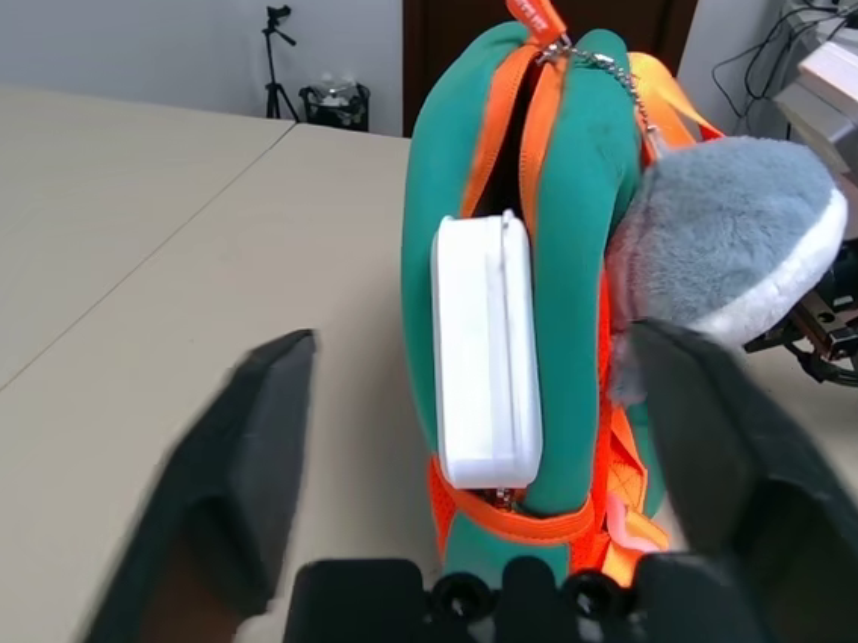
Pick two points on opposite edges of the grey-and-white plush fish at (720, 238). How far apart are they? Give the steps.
True size ≈ 7.9 cm
Edge pixels: (612, 294), (834, 180)
Size in pixels = √((834 − 612)² + (294 − 180)²) = 250 px
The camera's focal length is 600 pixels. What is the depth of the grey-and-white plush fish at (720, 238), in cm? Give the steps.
Depth = focal length × true size / size in pixels = 600 × 7.9 / 250 = 19.0 cm
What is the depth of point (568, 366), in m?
0.20
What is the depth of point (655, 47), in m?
2.04
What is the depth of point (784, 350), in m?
0.48
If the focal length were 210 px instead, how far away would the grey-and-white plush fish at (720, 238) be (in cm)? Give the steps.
Depth = focal length × true size / size in pixels = 210 × 7.9 / 250 = 6.6 cm
